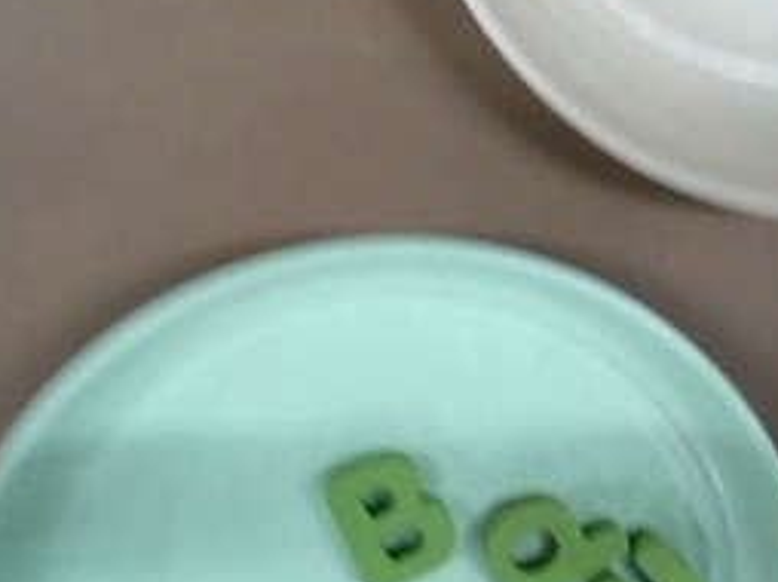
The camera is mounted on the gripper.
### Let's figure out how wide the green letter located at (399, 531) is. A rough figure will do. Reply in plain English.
The true width of the green letter located at (399, 531) is 2 cm.

